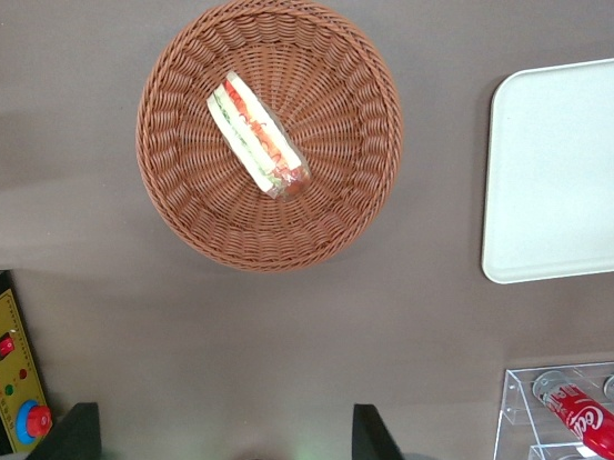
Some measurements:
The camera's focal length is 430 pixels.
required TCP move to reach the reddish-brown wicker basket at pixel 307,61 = Right: 64 millimetres; up: 231 millimetres; forward: 357 millimetres
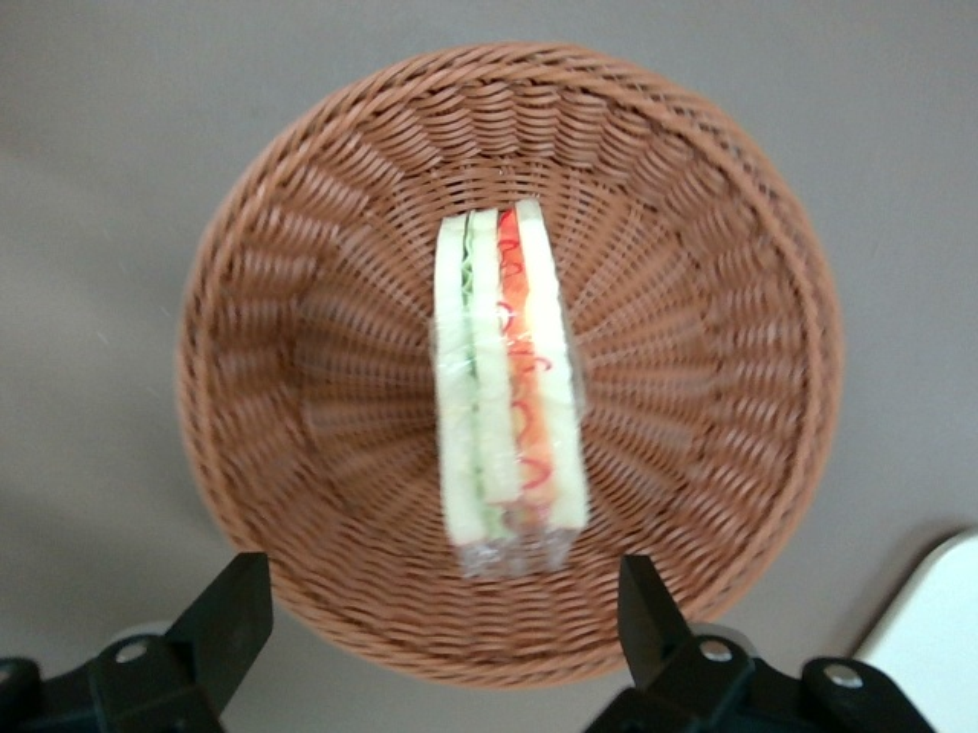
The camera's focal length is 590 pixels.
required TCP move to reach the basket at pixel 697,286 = Right: 114 millimetres; up: 73 millimetres; forward: 144 millimetres
